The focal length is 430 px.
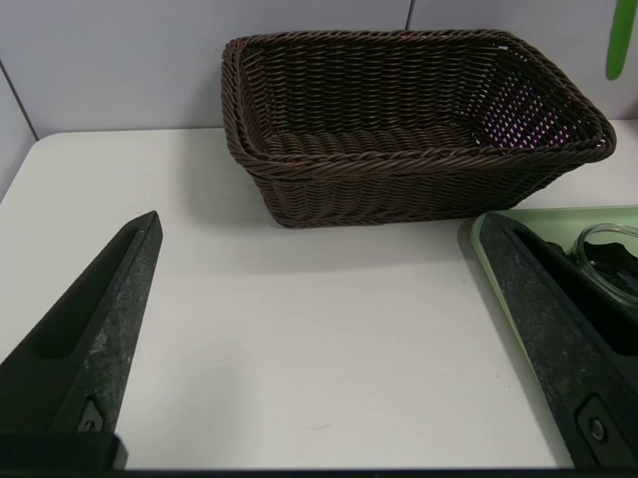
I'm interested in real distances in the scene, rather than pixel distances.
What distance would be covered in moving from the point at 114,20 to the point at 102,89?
7.7 centimetres

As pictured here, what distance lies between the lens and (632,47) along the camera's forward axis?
1.577ft

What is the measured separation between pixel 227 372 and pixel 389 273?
15.3 cm

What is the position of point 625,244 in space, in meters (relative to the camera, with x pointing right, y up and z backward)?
(0.249, -0.005, -0.369)

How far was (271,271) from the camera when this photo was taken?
0.353 m

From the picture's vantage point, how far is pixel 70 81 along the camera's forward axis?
1.381 ft

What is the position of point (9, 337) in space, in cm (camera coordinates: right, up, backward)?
(-22.8, -7.3, -29.6)

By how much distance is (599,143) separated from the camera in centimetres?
33.5

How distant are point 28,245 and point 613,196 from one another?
55.5 centimetres

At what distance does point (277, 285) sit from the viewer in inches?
13.54

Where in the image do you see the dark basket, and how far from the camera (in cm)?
[412,125], 48.7 cm

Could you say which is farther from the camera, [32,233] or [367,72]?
[367,72]

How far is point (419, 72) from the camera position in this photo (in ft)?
1.479

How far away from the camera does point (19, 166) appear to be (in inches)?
16.89

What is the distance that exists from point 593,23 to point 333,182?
0.347 m

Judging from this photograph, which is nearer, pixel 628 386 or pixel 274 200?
pixel 628 386

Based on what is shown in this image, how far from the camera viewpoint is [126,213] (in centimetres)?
38.6

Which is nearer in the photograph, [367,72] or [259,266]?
[259,266]
